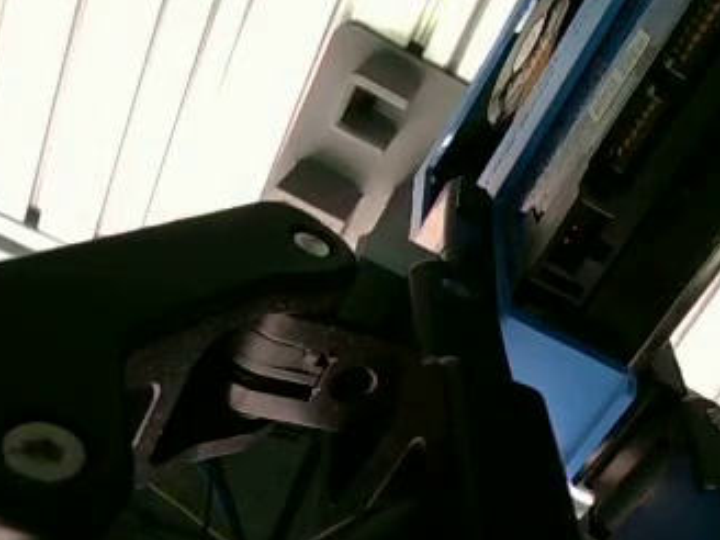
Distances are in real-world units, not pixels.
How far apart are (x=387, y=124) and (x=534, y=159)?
28.5 cm

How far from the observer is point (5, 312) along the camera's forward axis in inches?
3.34

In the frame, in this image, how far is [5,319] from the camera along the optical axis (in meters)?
0.084

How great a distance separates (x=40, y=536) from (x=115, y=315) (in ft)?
0.090

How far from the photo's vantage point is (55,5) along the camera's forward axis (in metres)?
0.472

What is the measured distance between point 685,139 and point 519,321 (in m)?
0.036

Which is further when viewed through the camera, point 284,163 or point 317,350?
point 284,163

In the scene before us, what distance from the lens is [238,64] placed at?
464 millimetres

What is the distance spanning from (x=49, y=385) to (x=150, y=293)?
18 millimetres

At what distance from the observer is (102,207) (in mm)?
517

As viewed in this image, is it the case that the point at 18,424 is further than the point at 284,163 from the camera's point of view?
No

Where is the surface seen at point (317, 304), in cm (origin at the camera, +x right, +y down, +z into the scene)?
(-0.5, 0.4, 11.0)

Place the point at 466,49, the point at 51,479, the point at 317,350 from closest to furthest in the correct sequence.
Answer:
1. the point at 51,479
2. the point at 317,350
3. the point at 466,49

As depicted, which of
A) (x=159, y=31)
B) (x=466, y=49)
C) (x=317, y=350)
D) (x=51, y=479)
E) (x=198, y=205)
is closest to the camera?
(x=51, y=479)

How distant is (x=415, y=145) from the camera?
1.492 feet

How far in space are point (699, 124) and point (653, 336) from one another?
0.033m

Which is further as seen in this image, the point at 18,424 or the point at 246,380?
the point at 246,380

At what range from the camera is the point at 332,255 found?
11.1 centimetres

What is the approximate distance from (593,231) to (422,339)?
4.0cm

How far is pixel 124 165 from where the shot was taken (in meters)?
0.502

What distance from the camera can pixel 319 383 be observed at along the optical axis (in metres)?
0.115

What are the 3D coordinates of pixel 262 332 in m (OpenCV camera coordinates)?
(-0.012, 0.008, 0.110)

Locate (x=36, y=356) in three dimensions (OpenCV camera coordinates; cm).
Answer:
(-2.8, 0.8, 8.1)
